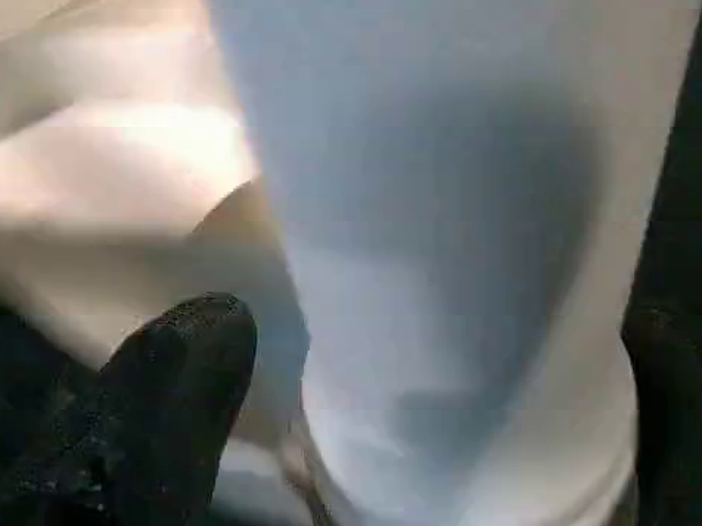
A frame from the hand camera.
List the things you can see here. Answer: Two dark gripper fingers, a big whitish-grey object, and pale, brightly lit material at the left.
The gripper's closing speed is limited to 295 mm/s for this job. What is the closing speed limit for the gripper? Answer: 295 mm/s
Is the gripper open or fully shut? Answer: It is open, with its fingers well apart.
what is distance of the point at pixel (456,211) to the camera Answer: 0.054 m.
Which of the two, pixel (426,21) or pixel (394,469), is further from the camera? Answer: Pixel (394,469).
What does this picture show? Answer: It is a blurry close-up of a large, smooth, pale surface between two dark gripper fingers, with more pale material on the left.
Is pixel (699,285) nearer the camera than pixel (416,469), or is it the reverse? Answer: Pixel (416,469).
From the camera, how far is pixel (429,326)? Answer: 0.064 m.
